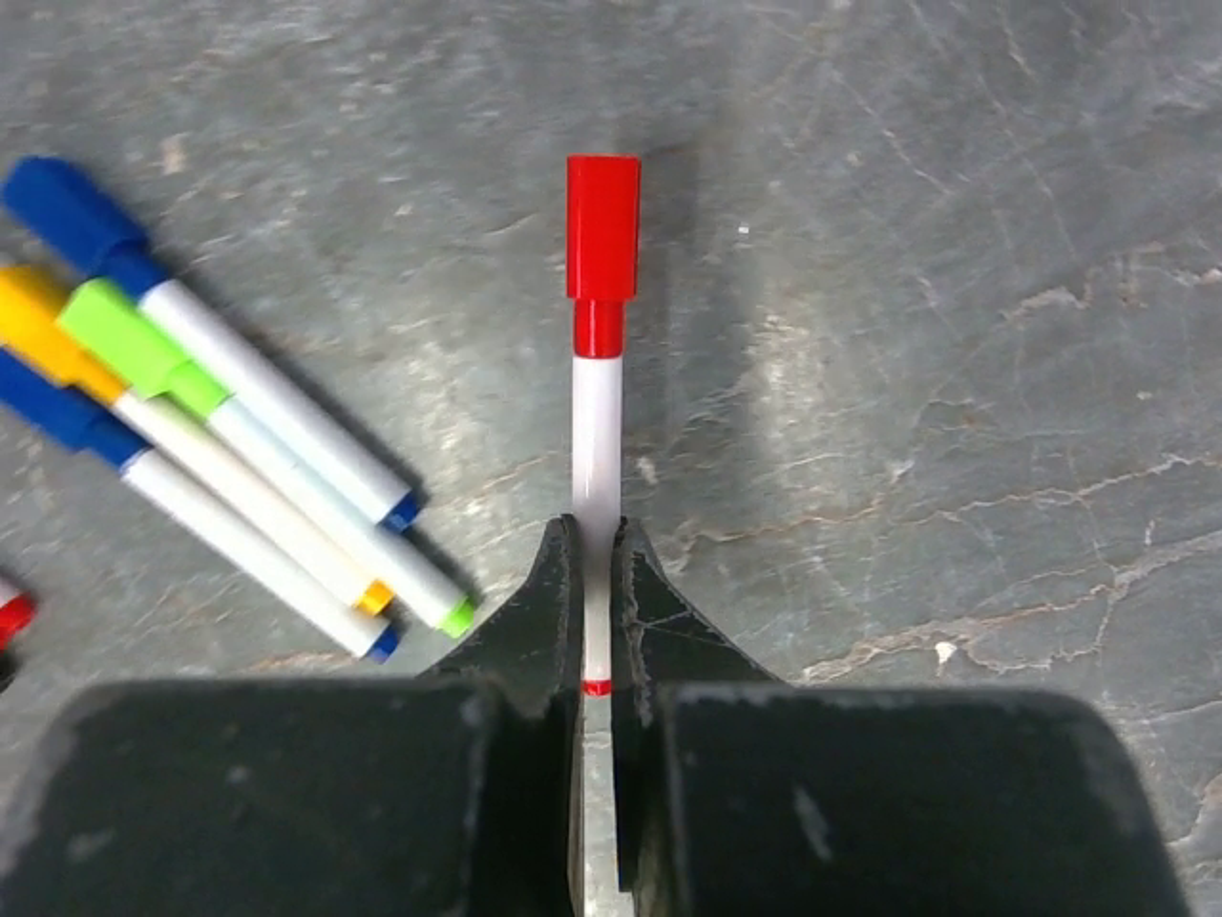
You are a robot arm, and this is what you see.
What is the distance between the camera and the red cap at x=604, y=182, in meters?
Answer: Somewhere near 0.119 meters.
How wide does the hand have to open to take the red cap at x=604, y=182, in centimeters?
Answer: Close to 1.1 centimeters.
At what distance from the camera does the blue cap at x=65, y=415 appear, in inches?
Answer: The blue cap at x=65, y=415 sits about 6.3 inches away.
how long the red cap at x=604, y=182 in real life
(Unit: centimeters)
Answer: My estimate is 3.3 centimeters.
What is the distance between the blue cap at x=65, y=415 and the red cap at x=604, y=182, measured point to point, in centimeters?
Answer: Around 12.9 centimeters.
